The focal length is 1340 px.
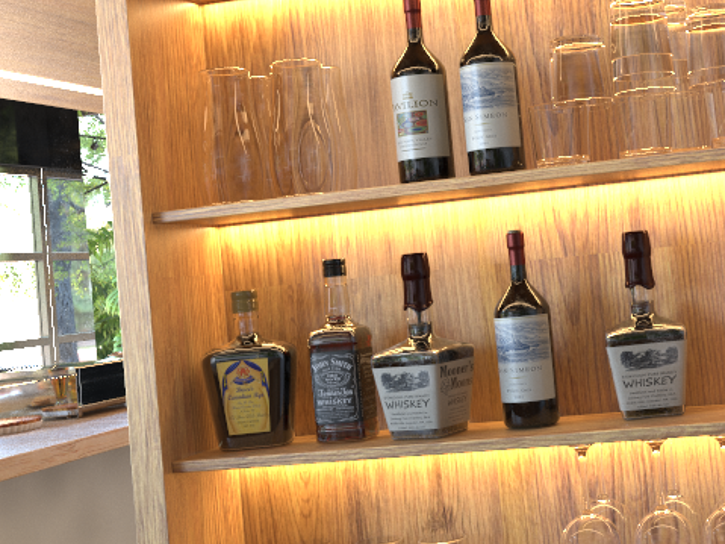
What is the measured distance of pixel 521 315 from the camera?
2.00m

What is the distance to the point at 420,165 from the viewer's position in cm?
203

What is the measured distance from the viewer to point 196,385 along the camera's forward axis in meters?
2.23

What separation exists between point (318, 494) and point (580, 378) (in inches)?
19.1

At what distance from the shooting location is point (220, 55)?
91.7 inches

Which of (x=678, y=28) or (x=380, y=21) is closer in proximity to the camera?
(x=678, y=28)

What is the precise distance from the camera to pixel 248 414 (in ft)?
7.08

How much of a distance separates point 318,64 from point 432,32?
22 cm

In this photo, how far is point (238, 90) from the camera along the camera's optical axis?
6.92 ft

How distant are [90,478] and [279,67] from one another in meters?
2.93

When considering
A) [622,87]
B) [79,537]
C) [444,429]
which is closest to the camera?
[622,87]

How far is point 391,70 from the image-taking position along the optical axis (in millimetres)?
2067

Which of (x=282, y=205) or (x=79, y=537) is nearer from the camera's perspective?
(x=282, y=205)

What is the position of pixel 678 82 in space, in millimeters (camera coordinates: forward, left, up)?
(1925, -462, 278)

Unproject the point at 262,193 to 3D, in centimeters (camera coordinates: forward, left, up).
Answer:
(212, 15, 12)

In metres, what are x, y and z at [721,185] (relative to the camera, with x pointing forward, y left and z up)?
(2.03, -0.55, 0.13)

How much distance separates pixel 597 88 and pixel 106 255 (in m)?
10.3

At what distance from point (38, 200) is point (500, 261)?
1001 cm

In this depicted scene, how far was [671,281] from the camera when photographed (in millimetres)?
2062

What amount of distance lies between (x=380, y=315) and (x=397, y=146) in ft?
1.04

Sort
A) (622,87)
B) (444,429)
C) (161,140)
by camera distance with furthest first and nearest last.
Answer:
(161,140)
(444,429)
(622,87)

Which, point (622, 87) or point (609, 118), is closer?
point (622, 87)

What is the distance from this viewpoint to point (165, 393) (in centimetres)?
214
